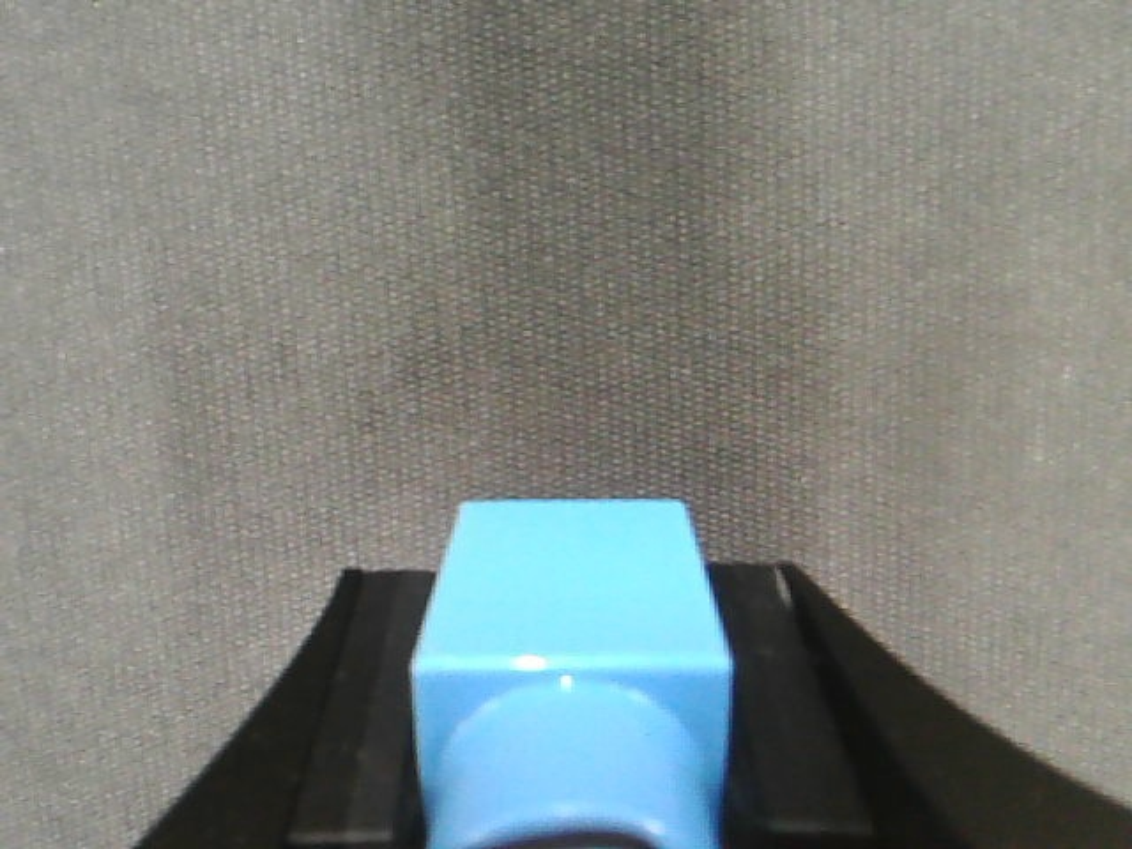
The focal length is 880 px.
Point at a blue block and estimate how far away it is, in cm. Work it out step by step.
Location: (572, 662)
Endpoints: (413, 674), (731, 674)
Size in pixels = 731 − 413 = 318 px
True size ≈ 2.8 cm
Distance = focal length × true size / size in pixels = 880 × 2.8 / 318 = 7.7 cm
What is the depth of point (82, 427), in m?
0.18
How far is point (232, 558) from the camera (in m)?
0.18
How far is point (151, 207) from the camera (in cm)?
17.1
